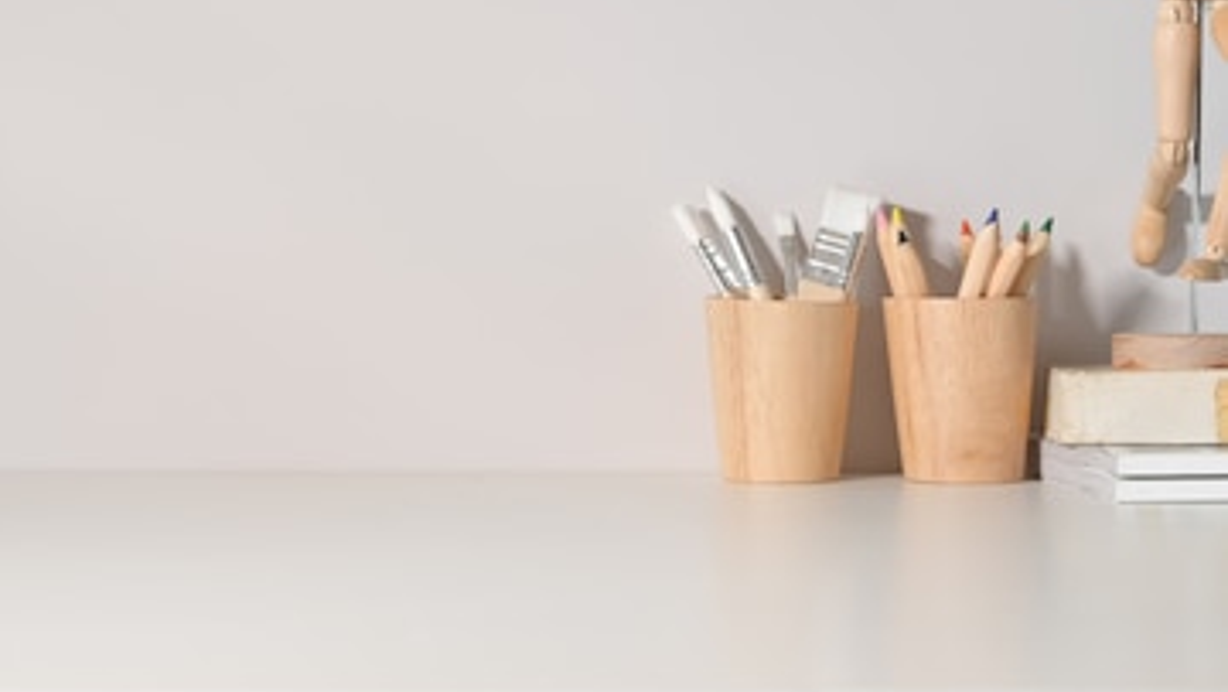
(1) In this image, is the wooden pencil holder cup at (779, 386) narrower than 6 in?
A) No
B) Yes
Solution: B
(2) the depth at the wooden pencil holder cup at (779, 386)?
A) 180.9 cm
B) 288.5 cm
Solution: A
